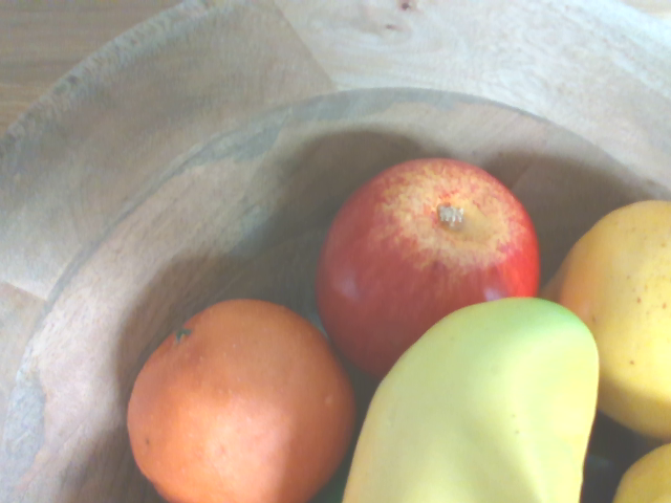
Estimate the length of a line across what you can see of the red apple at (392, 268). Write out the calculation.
True size ≈ 7.6 cm
Endpoints: (319, 308), (518, 201)
Size in the image = √((518 − 319)² + (308 − 201)²) = 226 px
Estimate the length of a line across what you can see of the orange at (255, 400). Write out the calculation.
True size ≈ 7.2 cm
Endpoints: (130, 400), (353, 400)
Size in the image = 353 − 130 = 223 px
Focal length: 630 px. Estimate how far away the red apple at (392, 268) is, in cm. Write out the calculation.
Distance from the camera = focal length × true size ÷ size in the image = 630 × 7.6 ÷ 226 = 21.2 cm
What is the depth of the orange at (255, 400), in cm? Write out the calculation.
Distance from the camera = focal length × true size ÷ size in the image = 630 × 7.2 ÷ 223 = 20.3 cm
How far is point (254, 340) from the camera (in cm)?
20.0
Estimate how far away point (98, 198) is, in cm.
21.4
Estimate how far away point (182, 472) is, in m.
0.192
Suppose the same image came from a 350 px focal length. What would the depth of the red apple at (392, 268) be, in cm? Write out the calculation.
Distance from the camera = focal length × true size ÷ size in the image = 350 × 7.6 ÷ 226 = 11.8 cm
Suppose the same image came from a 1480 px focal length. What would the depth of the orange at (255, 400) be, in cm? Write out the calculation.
Distance from the camera = focal length × true size ÷ size in the image = 1480 × 7.2 ÷ 223 = 47.8 cm
